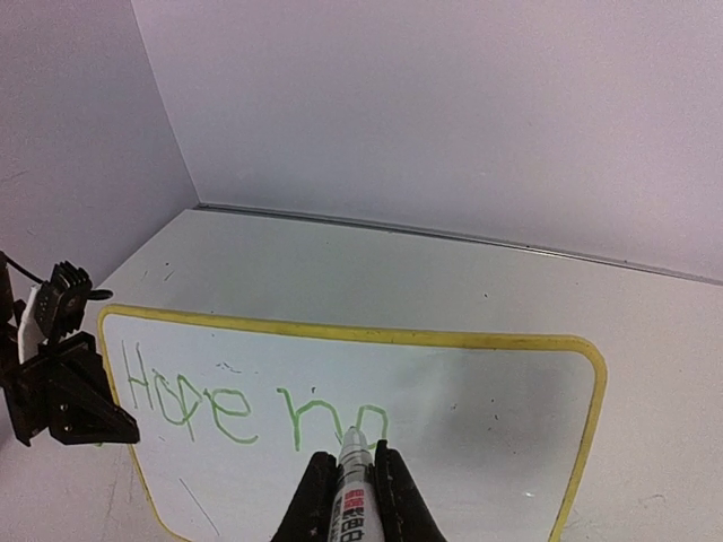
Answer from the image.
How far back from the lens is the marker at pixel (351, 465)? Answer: 84 millimeters
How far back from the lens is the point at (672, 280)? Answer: 409 millimeters
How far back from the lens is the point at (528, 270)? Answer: 478 millimeters
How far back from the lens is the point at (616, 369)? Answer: 339 millimeters
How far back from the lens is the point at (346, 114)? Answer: 548 millimeters
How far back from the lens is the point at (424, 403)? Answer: 174 millimeters
